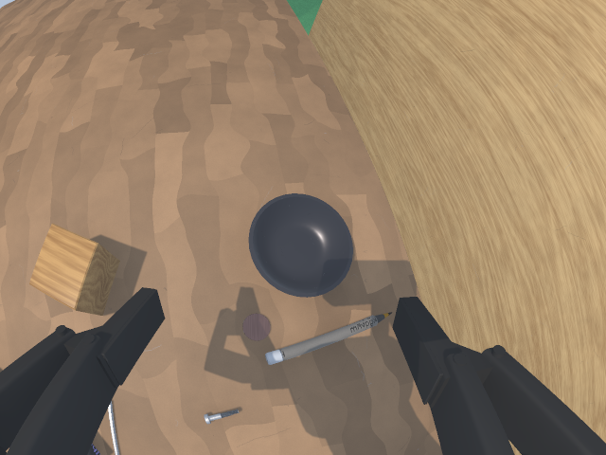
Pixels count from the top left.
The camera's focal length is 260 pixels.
How far off is the pen from the fingertips in each gripper direction? Measure in centimetres. Round it. Use a full sentence. From the current fingertip position, the pen is reached by moving 3 centimeters to the right, 8 centimeters down and 7 centimeters forward.
how far up or down should you move the gripper, in its own frame, to line up on the spot at pixel (257, 166)? Measure in centimetres. Round it. Use a full sentence. The TCP, moving up or down in the tool frame to center on the spot at pixel (257, 166), needs to go 4 centimeters up.
What is the forward (approach-axis) distance from the jaw tips to the cube? Measure in centimetres. Round it. Use a full sentence. The approach depth from the fingertips to the cube is about 2 centimeters.
fingertips to the driver bit, full move in tool frame pls
Measure in centimetres. Round it. Use a full sentence. For the jaws to reach the driver bit, they need to travel 13 centimeters to the left, 11 centimeters down and 2 centimeters back.
From the wrist camera, does the cube show up left or right of the gripper? Use a full sentence. With the gripper as reference, the cube sits to the left.
Does reaching the bolt mean moving the hand left or right? Use a full sentence. The side of the gripper that the bolt is on is the left.
What is the current distance between the fingertips and the bowl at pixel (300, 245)? Measure in centimetres. Round it. Use a full sentence. The bowl is located 12 centimeters from the end effector's fingertips.
Along the gripper's forward direction, how far do the fingertips have left to the spot at pixel (257, 166)? Measure in centimetres. Round it. Use a full sentence. Along the tool axis, the spot at pixel (257, 166) sits beyond the tool tip by 16 centimeters.
